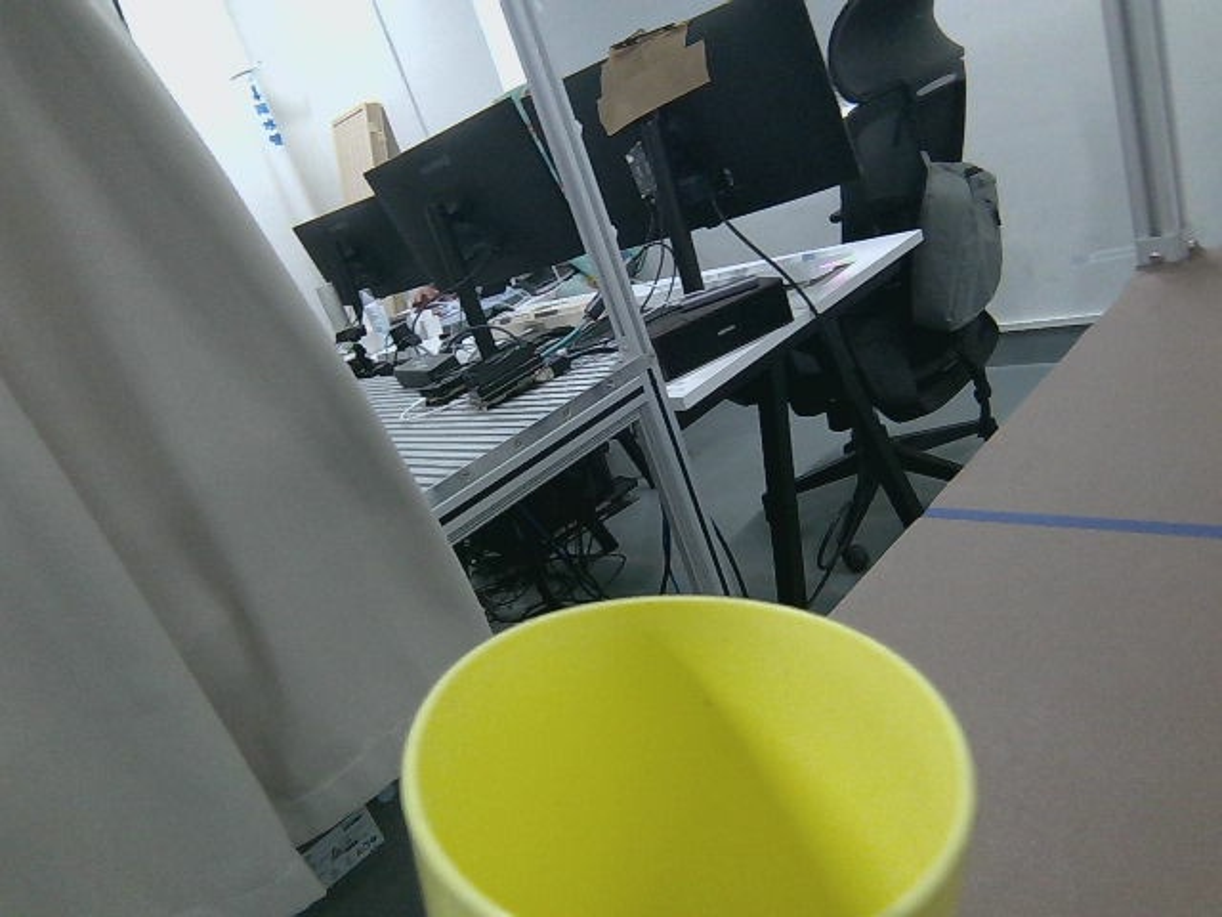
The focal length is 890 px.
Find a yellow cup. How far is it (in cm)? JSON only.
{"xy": [760, 788], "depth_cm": 15.2}
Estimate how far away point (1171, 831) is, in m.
0.277
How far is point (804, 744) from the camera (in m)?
0.144
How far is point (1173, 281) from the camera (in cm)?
73.7
